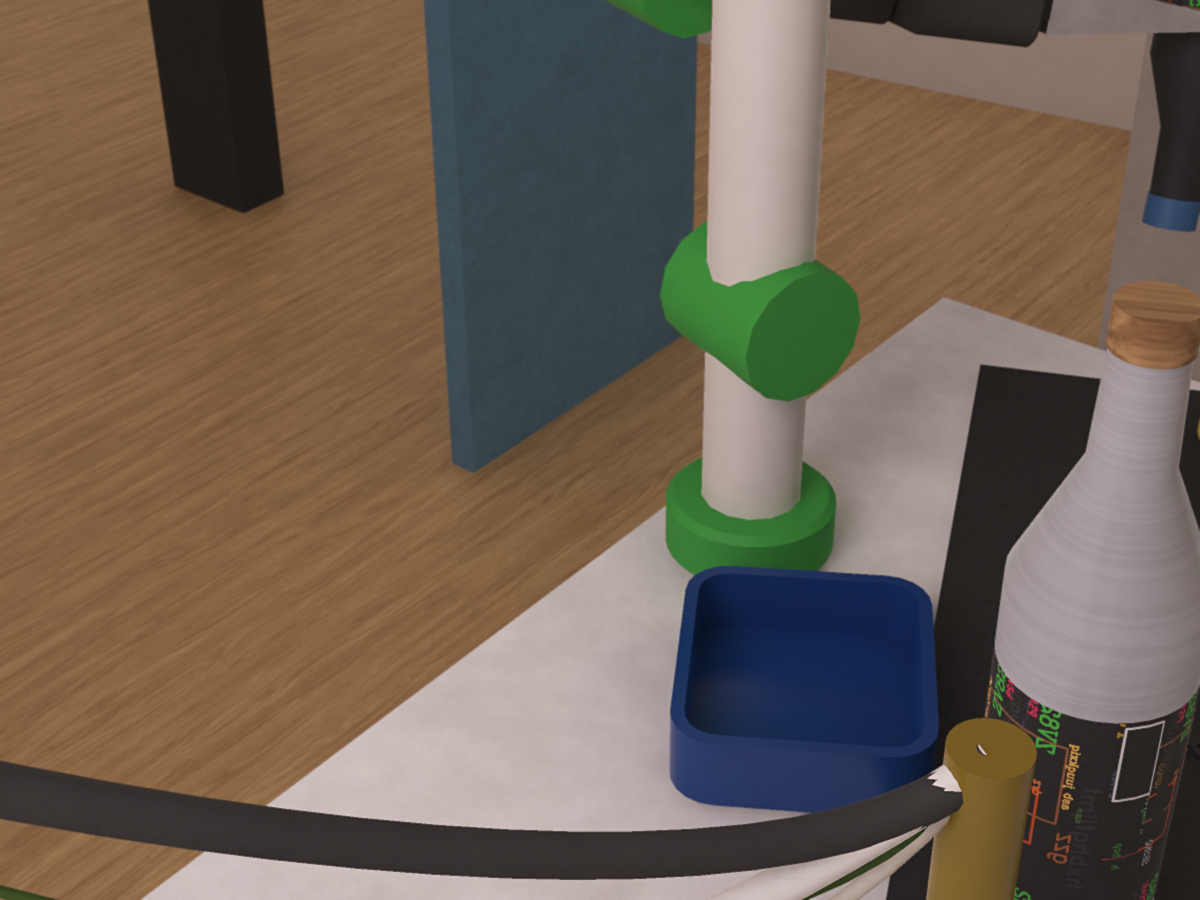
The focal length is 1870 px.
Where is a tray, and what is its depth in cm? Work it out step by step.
Location: (801, 688)
Opposite edges: (673, 683), (936, 699)
Span in pixels = √((936 − 673)² + (699 − 683)²) = 263 px
Actual span ≈ 12.0 cm
Depth = focal length × actual span / span in pixels = 1870 × 12.0 / 263 = 85.3 cm
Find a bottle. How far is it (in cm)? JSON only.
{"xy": [1109, 622], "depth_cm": 65.3}
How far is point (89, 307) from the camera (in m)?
3.180
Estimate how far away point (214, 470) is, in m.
2.758
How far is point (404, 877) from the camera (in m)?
0.820
